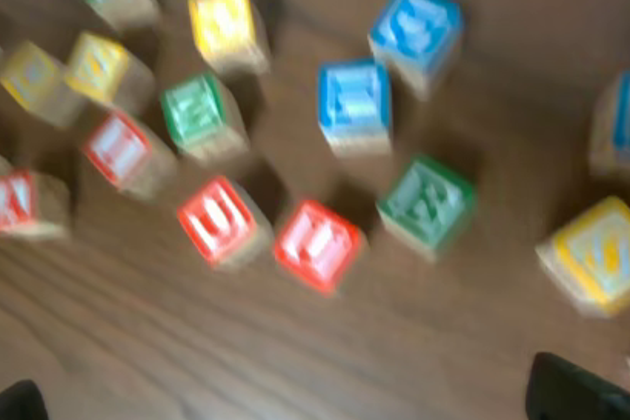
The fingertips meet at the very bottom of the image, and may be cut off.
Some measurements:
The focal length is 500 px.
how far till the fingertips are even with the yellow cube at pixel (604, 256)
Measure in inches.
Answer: 3.7 inches.
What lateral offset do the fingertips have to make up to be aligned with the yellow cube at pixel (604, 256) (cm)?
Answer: 12.5 centimeters to the right.
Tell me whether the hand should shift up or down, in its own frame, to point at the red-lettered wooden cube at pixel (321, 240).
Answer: Down.
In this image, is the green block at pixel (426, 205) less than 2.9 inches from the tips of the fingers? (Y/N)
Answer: N.
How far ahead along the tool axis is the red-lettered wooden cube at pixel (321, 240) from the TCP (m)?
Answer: 0.124 meters.
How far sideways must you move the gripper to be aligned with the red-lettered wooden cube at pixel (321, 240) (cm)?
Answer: 2.2 centimeters to the right.
